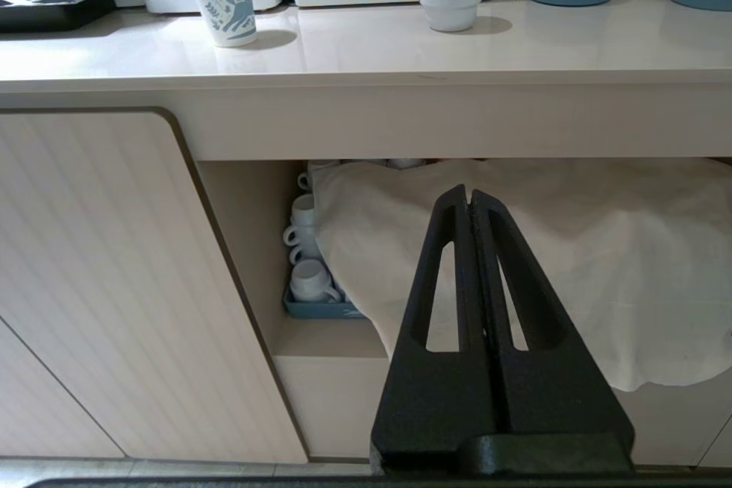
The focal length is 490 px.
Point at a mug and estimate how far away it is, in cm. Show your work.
Location: (311, 281)
Opposite edges: (315, 260), (315, 301)
Size in pixels = 301 - 260 = 41 px
Actual size ≈ 7.3 cm
Depth = focal length × actual size / size in pixels = 490 × 7.3 / 41 = 87.2 cm
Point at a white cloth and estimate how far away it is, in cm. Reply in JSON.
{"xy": [630, 221], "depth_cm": 75.8}
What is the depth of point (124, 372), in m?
0.859
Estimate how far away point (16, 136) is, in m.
0.566
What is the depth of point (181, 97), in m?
0.535
